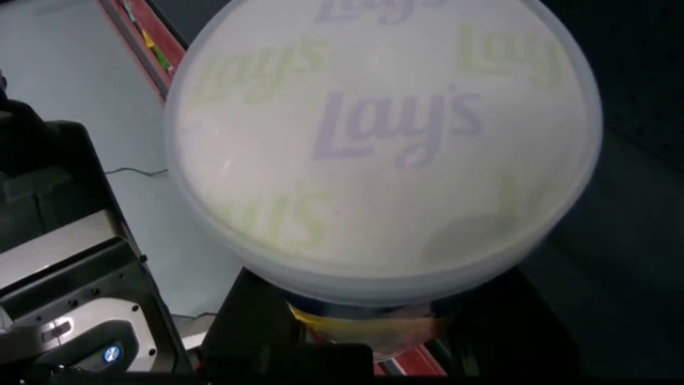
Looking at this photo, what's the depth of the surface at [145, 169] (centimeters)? roughly 137.8 cm
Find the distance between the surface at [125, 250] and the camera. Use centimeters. roughly 47.7 cm
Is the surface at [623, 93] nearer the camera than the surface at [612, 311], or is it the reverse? the surface at [612, 311]
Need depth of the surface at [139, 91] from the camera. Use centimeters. roughly 157.0 cm
